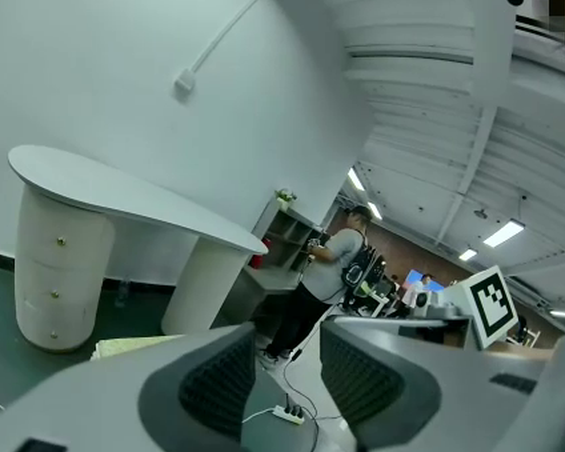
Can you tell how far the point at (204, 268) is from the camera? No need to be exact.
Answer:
The depth of the point at (204, 268) is 0.90 m.
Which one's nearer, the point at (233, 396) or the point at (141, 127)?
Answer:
The point at (233, 396) and the point at (141, 127) differ in depth, and the closer of them is the point at (233, 396).
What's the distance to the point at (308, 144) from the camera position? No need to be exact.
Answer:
From the lens, the point at (308, 144) is about 1.49 m away.
